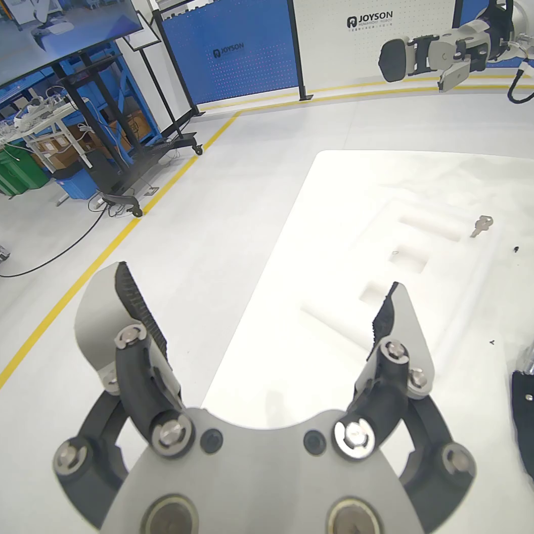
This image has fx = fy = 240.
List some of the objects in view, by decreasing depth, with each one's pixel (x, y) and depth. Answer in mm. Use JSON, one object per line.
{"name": "blue partition panel", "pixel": [222, 49], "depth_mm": 2653}
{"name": "cardboard box", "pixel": [140, 127], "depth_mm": 2619}
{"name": "black rolling stand", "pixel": [145, 158], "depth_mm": 2294}
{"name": "blue plastic bin", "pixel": [76, 180], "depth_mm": 2255}
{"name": "white foam tray", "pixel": [298, 348], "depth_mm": 348}

